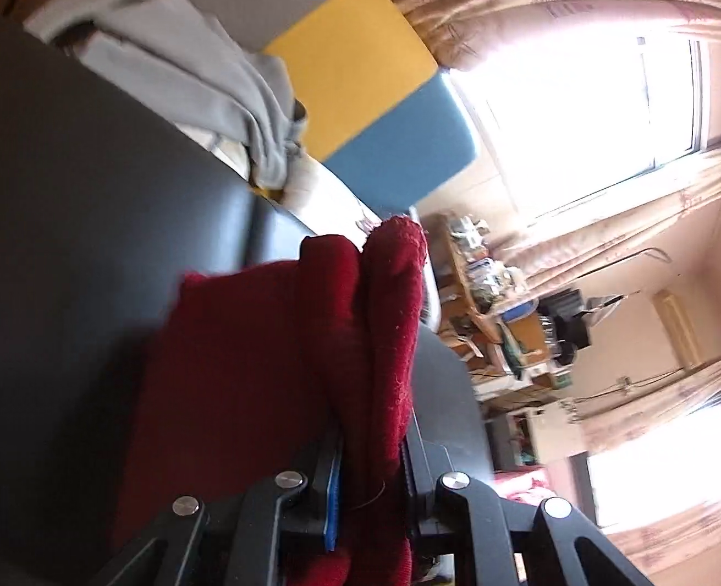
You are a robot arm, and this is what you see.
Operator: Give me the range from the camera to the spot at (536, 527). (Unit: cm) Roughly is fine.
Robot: About 6 centimeters
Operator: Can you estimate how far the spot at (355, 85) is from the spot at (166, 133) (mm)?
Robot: About 629 millimeters
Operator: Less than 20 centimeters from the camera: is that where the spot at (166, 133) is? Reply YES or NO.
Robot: NO
